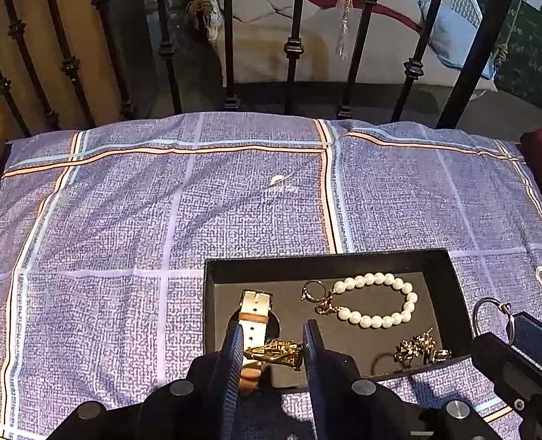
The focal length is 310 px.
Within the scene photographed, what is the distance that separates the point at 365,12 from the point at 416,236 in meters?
0.390

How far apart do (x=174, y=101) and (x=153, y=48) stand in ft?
2.848

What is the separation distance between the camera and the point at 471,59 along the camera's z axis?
449 millimetres

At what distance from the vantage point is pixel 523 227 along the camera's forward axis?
293mm

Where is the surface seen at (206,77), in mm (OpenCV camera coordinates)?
(-285, -640, 1267)

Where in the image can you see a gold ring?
(273, 354)

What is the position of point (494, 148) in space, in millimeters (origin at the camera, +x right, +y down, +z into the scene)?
(342, -118, 382)

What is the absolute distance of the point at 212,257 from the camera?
0.860 feet

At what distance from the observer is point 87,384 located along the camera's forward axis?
7.17 inches

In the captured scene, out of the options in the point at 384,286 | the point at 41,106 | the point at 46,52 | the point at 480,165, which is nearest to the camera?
the point at 384,286

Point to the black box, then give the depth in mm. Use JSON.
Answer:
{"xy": [329, 262], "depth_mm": 233}

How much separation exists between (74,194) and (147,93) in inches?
38.39

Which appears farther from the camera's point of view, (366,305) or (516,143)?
(516,143)

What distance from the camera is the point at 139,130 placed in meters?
0.348

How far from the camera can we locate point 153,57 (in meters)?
1.162

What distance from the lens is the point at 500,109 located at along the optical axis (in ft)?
4.805

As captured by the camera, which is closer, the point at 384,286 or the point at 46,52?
the point at 384,286

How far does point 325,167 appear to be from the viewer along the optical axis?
316 millimetres

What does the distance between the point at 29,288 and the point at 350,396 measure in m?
0.291

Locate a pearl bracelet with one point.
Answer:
(377, 300)
